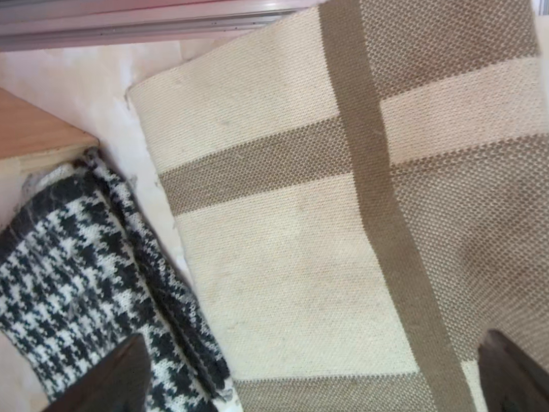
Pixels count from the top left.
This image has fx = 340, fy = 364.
- If I tell the robot to shift its gripper leftward in the camera frame, will that help it reach the houndstooth scarf at pixel [73, 275]?
= yes
- If a sheet slid horizontally across the camera's lens and covered the beige striped scarf at pixel [294, 259] before the houndstooth scarf at pixel [73, 275], which side did it come in from, left or right?
= right
